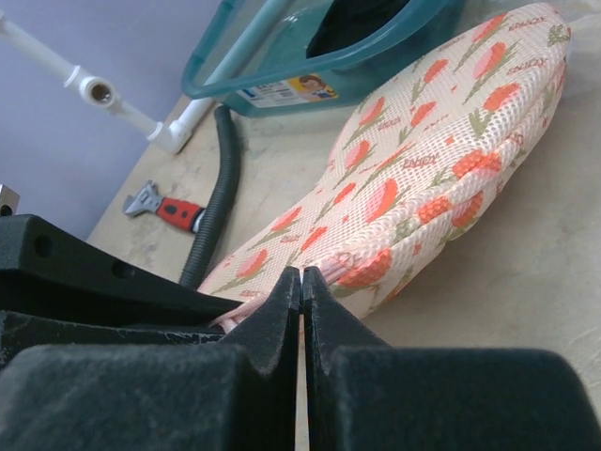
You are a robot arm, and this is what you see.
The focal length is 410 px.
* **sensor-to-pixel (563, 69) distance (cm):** 22
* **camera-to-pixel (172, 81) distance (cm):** 77
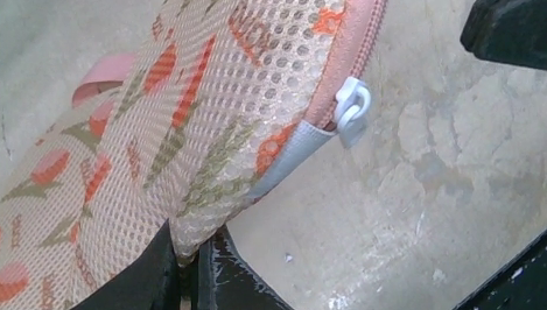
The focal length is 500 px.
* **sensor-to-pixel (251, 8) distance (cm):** 11
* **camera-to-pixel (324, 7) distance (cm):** 10
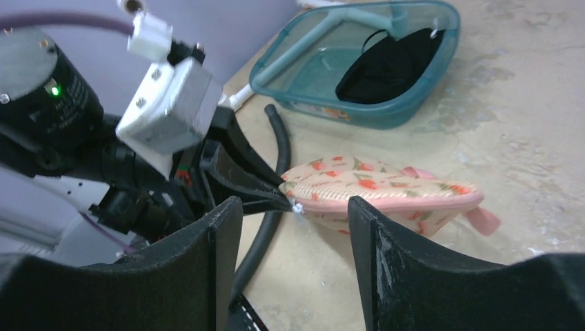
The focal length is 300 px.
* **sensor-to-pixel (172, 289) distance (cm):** 7
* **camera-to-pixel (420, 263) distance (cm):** 7
